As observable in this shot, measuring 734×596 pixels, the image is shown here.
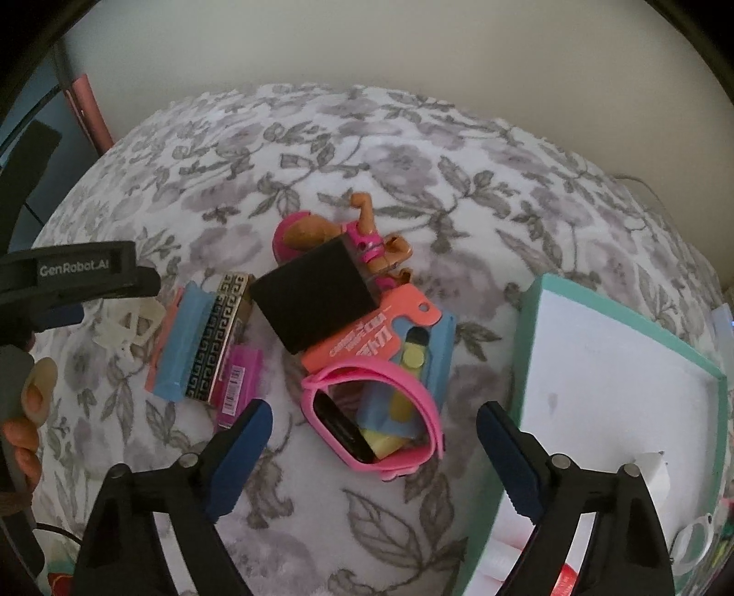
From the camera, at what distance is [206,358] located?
5.25 inches

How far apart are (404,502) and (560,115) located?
18.03 inches

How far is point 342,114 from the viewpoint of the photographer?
26.3cm

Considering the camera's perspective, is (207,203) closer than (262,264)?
No

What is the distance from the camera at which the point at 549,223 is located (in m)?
0.190

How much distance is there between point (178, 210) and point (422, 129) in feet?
0.848

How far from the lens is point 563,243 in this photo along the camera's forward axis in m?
0.182

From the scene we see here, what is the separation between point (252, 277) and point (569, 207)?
0.271m

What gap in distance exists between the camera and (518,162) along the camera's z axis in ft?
0.740

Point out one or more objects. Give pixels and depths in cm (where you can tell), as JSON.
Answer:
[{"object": "doll", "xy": [358, 238]}, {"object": "black box", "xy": [316, 298], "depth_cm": 12.3}, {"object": "pink watch", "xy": [374, 415], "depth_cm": 12.1}, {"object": "gold patterned box", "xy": [220, 334], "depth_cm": 13.9}, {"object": "floral blanket", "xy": [413, 151], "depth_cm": 22.5}]

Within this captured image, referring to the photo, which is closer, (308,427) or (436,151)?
(308,427)

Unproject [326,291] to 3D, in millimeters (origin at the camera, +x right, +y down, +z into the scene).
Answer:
(-20, -14, 121)

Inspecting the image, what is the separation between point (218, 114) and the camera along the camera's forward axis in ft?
0.992

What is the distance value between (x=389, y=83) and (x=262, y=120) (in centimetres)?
20.0

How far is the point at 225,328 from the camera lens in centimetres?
14.0

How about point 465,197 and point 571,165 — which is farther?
point 571,165

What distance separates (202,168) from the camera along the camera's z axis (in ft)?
0.761

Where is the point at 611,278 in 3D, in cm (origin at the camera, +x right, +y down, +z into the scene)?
(19.8, -3.7, 16.9)
